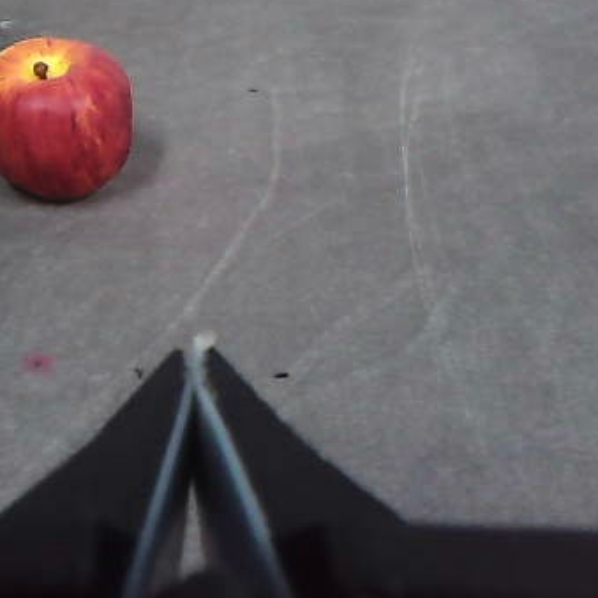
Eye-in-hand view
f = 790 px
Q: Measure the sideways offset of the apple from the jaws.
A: left 6.2 centimeters
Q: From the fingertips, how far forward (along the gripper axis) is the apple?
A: 22.2 centimeters
